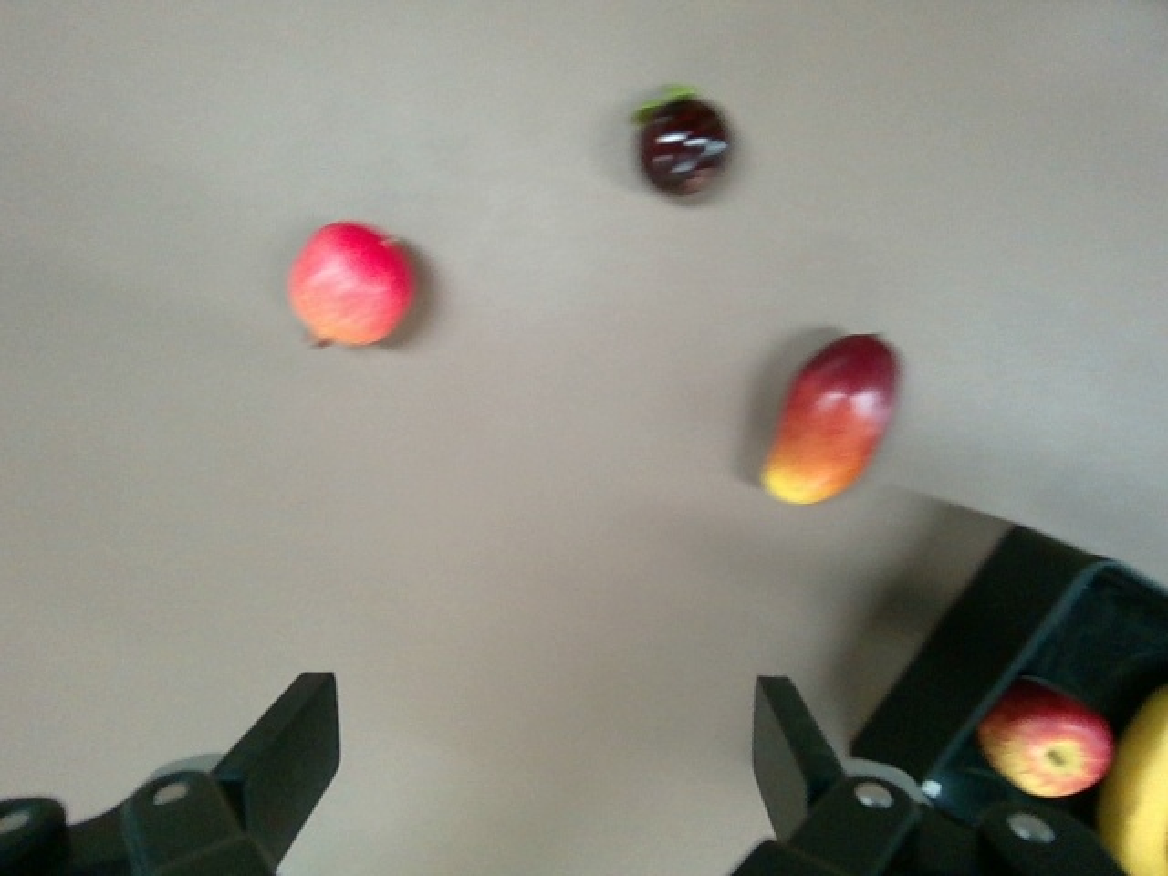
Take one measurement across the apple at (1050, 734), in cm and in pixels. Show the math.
Physical size ≈ 7.1 cm
Opposite edges: (1018, 787), (1073, 699)
Size in the image = sqrt((1073 - 1018)^2 + (787 - 699)^2) = 104 px
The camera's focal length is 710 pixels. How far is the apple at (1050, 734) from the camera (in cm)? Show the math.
Distance from the camera = focal length * physical size / size in the image = 710 * 7.1 / 104 = 48.5 cm
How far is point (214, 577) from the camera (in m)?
0.57
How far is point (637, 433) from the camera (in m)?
0.52
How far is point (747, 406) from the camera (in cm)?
50.5
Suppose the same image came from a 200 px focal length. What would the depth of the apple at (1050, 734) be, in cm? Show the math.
Distance from the camera = focal length * physical size / size in the image = 200 * 7.1 / 104 = 13.7 cm
